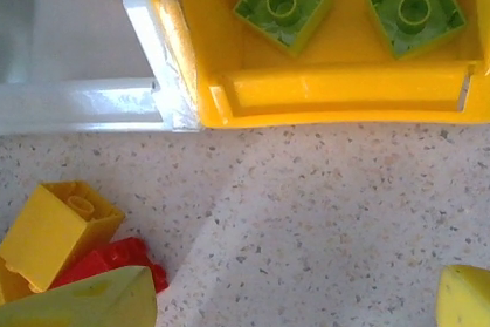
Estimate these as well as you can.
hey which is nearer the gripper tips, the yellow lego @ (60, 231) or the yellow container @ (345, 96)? yellow container
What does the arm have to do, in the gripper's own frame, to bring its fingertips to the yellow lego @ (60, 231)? left 10.3 cm, then down 6.2 cm, then forward 9.1 cm
